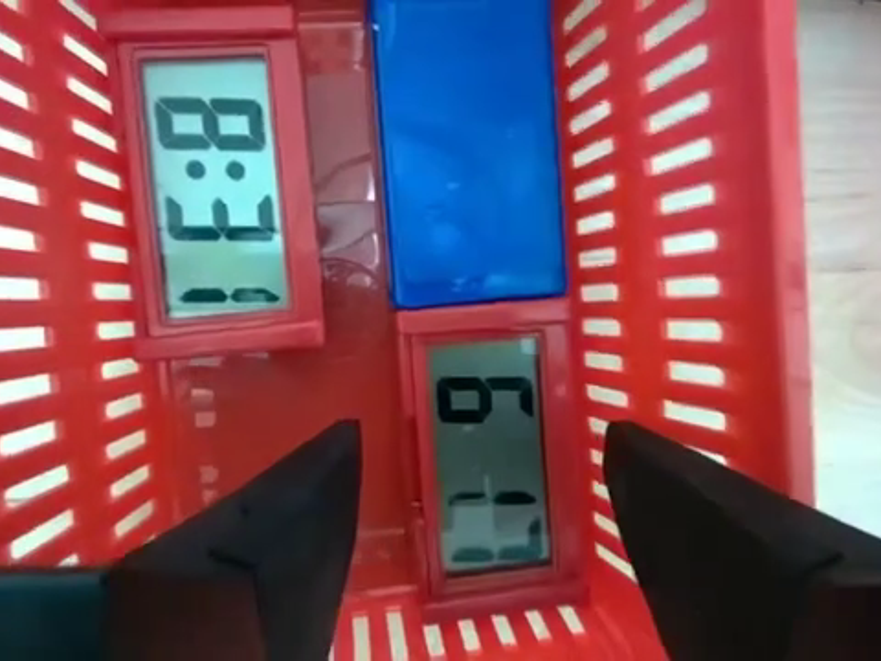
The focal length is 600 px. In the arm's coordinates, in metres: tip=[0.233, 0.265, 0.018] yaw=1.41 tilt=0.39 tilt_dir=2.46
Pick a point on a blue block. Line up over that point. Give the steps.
Blue block: at (461, 48)
Spot straight below the gripper: (466, 430)
Gap right in the image ≈ -0.003 m
Gap up in the image ≈ 0.073 m
Image right, in the arm's axes = (cos(yaw), sin(yaw)) = (cos(1.41), sin(1.41)) = (0.160, 0.987)
Image up, in the arm's axes = (-sin(yaw), cos(yaw)) = (-0.987, 0.160)
Move = gap right · image right + gap up · image up = -0.003 · (0.160, 0.987) + 0.073 · (-0.987, 0.160) = (-0.073, 0.009) m
Target = tip + move = (0.233, 0.265) + (-0.073, 0.009) = (0.160, 0.274) m
Length of the move = √((-0.073)² + 0.009²) = 0.074 m
Lined up before the move (within 0.02 m)? 0.074 ≥ 0.02, so no
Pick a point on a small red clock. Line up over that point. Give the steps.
Small red clock: at (208, 61)
Spot straight below the gripper: (466, 430)
Gap right in the image ≈ -0.050 m
Gap up in the image ≈ 0.072 m
Image right, in the arm's axes = (cos(yaw), sin(yaw)) = (cos(1.41), sin(1.41)) = (0.160, 0.987)
Image up, in the arm's axes = (-sin(yaw), cos(yaw)) = (-0.987, 0.160)
Move = gap right · image right + gap up · image up = -0.050 · (0.160, 0.987) + 0.072 · (-0.987, 0.160) = (-0.079, -0.038) m
Target = tip + move = (0.233, 0.265) + (-0.079, -0.038) = (0.154, 0.227) m
Length of the move = √((-0.079)² + (-0.038)²) = 0.088 m
Lined up before the move (within 0.02 m)? 0.088 ≥ 0.02, so no
